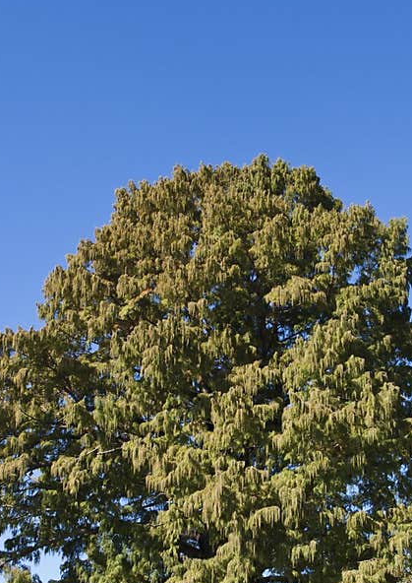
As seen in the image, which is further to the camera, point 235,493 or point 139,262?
point 139,262

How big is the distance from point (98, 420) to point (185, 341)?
11.4 feet

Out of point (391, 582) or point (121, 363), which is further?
point (121, 363)

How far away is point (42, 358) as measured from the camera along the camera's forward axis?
27.5 m

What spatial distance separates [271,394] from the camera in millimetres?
25839

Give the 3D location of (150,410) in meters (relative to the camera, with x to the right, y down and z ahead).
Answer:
(-1.71, 3.67, 25.55)

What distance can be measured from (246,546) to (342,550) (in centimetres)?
287

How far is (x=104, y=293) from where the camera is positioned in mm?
28838

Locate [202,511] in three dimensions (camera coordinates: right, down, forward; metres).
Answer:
(-0.12, 5.79, 21.42)

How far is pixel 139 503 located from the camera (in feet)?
86.1

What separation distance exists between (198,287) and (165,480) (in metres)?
6.56

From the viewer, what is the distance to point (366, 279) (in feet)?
88.9

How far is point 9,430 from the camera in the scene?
27108 millimetres

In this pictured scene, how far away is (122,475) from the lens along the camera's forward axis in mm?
25596

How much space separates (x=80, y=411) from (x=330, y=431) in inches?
325

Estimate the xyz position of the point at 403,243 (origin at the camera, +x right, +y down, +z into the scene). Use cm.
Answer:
(649, -153, 2764)

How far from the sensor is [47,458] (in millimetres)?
26802

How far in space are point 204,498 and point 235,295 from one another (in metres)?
7.55

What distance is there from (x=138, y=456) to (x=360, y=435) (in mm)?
6410

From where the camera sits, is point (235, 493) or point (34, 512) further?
point (34, 512)

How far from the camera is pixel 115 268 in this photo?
29.7 m
